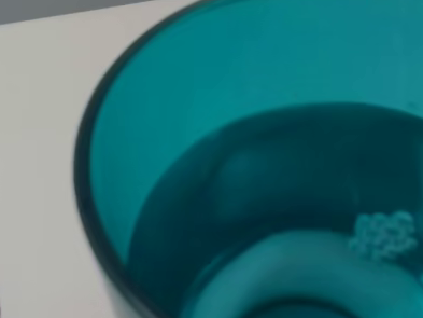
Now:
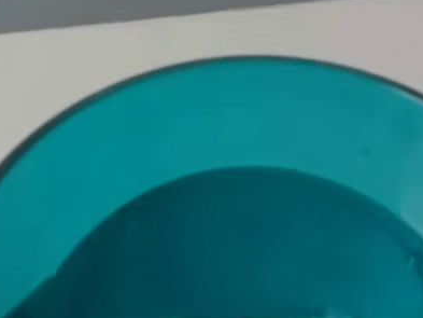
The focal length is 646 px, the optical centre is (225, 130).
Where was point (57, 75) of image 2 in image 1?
out of view
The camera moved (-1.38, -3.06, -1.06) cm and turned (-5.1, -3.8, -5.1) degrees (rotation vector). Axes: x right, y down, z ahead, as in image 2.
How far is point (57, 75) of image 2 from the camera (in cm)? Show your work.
Match in image 1: out of view, so can't triangulate
Depth by eye ≈ 26.0 cm
